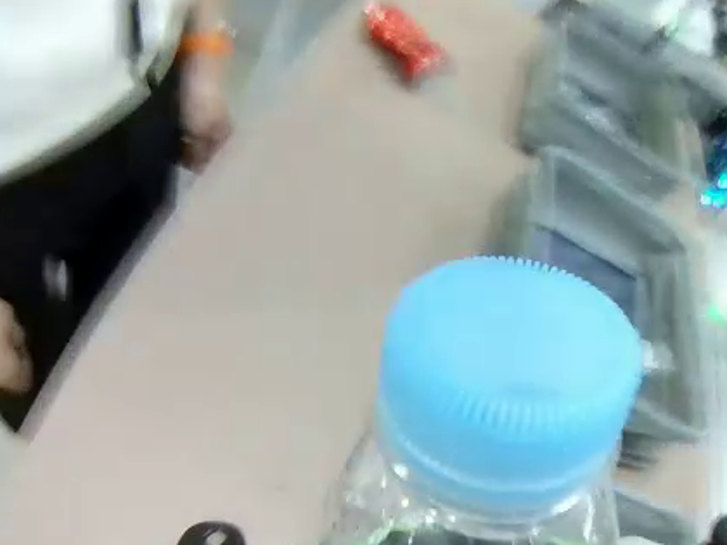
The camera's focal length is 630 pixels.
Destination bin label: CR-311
Measure how far the bottle seen at [482, 488] and the point at [698, 307] are from each other. Report lengths in cm. Answer in a sentence.
My estimate is 60.0 cm.
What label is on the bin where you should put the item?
Bin label CR-311
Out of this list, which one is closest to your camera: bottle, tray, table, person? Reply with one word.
Bottle
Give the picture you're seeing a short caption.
Capped bottle above a blurry worktable
How far does the point at [260, 248] lie from the point of view of this shot, in cm? Answer in a sentence.
The camera is 52.8 cm from the point at [260, 248].
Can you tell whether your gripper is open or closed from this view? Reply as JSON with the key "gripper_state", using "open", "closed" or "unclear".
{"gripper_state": "unclear"}
What's the distance to the bottle seen at [482, 488] from the camera position, in cm? Tell me briefly.
Roughly 7.9 cm.
Tell me how far into the scene the point at [161, 329] sits, measured from the camera. Report lengths in cm. Tell me briefly.
Looks like 45.5 cm.
